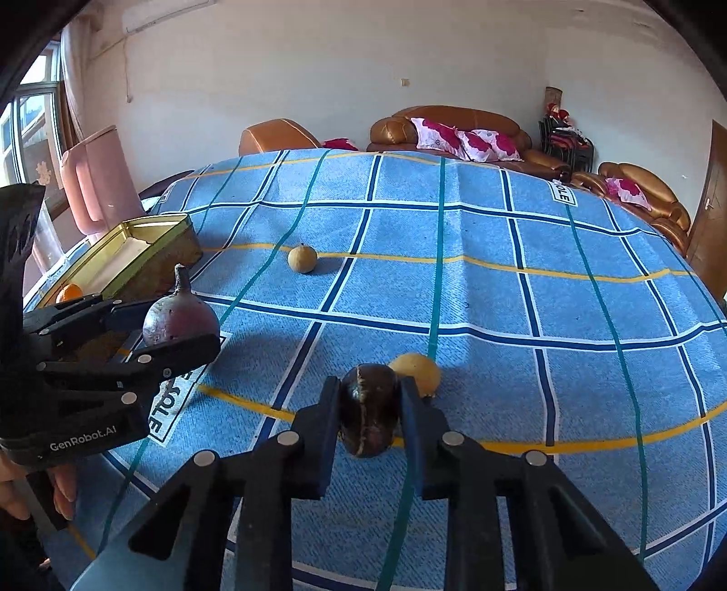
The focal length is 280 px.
real distance the spot at pixel (407, 550) to the spot at pixel (180, 139) ... 2.68 metres
real distance the spot at pixel (341, 171) to the spot at pixel (164, 369) ... 0.29 metres
real distance the spot at pixel (432, 147) to the spot at pixel (401, 287) ... 2.21 metres
